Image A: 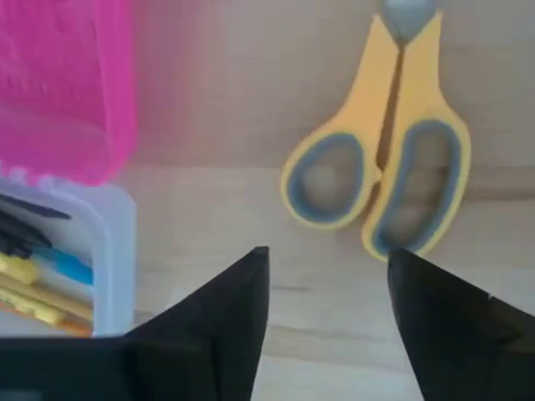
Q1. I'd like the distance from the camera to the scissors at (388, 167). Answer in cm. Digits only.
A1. 14.6

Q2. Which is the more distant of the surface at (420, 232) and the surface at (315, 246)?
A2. surface at (315, 246)

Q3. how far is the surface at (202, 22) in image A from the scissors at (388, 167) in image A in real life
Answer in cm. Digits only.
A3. 9.9

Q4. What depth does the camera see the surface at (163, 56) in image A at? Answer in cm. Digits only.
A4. 16.2

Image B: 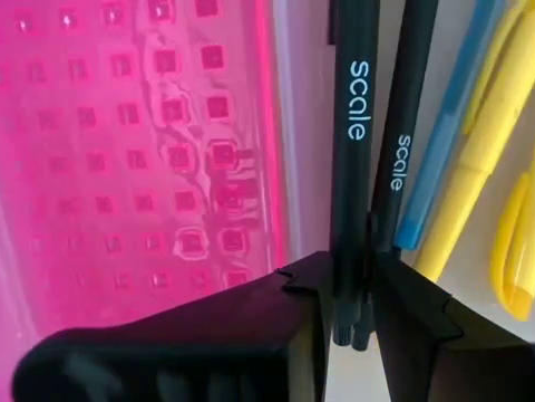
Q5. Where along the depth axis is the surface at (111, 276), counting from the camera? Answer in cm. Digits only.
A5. 15.2

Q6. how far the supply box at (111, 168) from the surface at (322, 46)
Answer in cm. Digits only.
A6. 9.0

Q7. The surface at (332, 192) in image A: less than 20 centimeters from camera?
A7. yes

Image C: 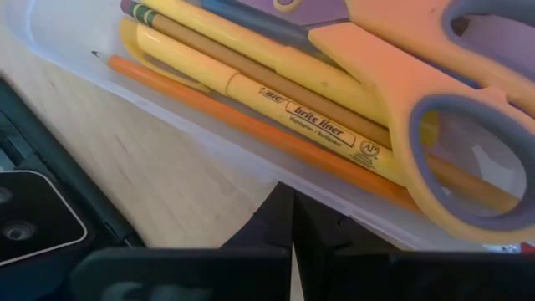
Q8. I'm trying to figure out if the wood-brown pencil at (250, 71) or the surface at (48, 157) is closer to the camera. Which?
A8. wood-brown pencil at (250, 71)

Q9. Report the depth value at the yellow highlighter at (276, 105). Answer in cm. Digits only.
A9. 10.5

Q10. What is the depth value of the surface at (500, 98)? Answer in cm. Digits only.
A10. 8.1

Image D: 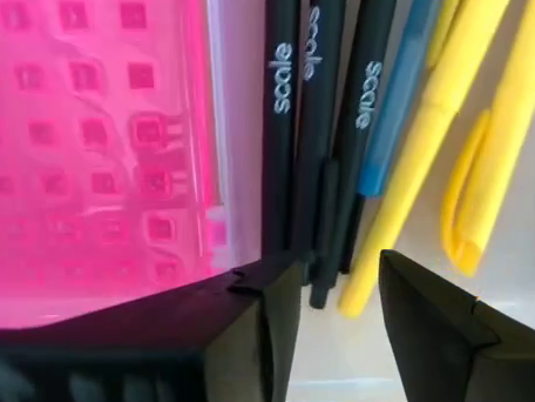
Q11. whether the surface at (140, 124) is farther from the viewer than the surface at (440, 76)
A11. yes

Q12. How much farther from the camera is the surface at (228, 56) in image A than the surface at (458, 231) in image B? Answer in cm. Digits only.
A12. 4.3

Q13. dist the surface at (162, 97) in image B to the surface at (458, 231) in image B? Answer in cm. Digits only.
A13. 11.2

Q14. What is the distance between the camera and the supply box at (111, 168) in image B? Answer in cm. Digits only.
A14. 14.3

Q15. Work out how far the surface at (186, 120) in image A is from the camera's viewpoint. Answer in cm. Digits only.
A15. 17.2

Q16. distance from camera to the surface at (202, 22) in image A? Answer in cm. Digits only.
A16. 15.1

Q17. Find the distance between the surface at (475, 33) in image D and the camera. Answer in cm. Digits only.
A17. 9.5

